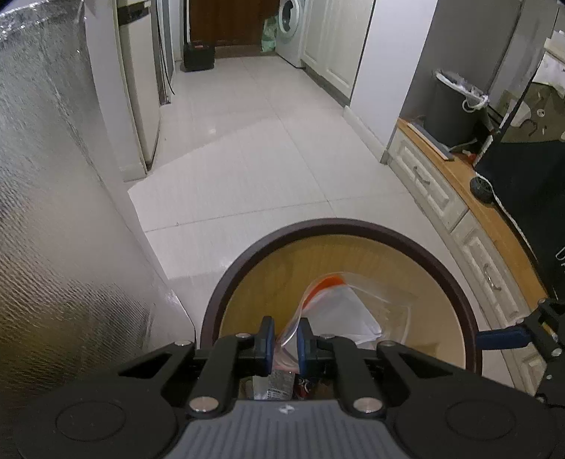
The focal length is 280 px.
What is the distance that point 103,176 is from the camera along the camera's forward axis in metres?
0.271

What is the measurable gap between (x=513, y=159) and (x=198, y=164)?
1.200m

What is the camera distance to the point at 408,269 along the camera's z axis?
0.911 ft

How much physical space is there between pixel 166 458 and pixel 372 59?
4.953 feet

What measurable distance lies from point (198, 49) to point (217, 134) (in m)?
1.172

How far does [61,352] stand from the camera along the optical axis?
14.5 centimetres

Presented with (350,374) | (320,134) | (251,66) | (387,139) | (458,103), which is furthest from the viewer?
(251,66)

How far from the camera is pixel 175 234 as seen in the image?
2.899 feet

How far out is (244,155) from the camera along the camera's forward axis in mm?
1187

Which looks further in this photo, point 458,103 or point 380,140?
point 380,140

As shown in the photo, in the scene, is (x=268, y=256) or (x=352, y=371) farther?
(x=268, y=256)

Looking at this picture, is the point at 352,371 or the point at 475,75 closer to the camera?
the point at 352,371

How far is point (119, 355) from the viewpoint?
0.245m

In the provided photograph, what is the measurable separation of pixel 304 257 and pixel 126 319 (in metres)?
0.222

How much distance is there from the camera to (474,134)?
0.928m

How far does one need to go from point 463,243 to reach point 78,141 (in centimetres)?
109.6

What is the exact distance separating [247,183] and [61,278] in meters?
0.929

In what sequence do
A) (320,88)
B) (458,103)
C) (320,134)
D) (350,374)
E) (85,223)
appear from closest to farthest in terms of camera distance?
(350,374) < (85,223) < (458,103) < (320,134) < (320,88)

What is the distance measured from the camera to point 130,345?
0.276m

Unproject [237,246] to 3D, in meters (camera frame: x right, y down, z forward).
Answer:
(-0.142, 0.053, 0.878)

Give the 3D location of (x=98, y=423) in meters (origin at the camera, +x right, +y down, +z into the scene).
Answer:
(-0.042, 0.042, 0.040)

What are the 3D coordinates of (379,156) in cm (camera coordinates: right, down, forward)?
(46.4, -36.1, 126.2)

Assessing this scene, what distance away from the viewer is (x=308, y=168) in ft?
3.837
